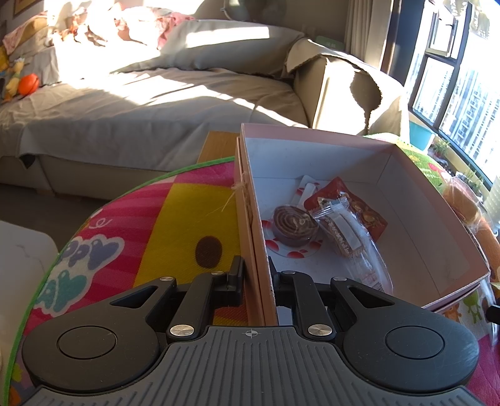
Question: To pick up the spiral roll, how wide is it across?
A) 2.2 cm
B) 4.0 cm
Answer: B) 4.0 cm

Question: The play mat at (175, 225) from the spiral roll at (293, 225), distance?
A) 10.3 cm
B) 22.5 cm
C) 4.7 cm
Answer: A) 10.3 cm

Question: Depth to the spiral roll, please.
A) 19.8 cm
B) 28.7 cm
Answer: A) 19.8 cm

